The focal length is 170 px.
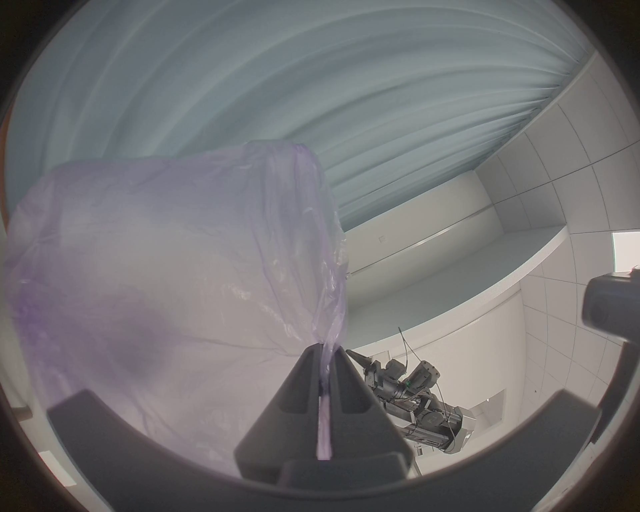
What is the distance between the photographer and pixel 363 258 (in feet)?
7.274

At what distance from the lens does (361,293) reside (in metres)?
2.333

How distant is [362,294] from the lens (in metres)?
2.328

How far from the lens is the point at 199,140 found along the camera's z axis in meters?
0.365

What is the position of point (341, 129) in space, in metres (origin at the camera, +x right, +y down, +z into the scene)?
(0.078, -0.460, 0.539)

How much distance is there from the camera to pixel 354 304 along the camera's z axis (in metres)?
2.364

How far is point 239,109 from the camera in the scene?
0.339 m

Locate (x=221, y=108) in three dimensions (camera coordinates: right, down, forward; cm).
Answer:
(-25.8, -38.5, 32.5)

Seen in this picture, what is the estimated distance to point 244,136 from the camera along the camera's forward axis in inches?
15.40

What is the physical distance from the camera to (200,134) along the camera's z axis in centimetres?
35.4

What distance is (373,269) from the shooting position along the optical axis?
223.8 cm

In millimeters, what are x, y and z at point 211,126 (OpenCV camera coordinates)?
(-294, -351, 350)
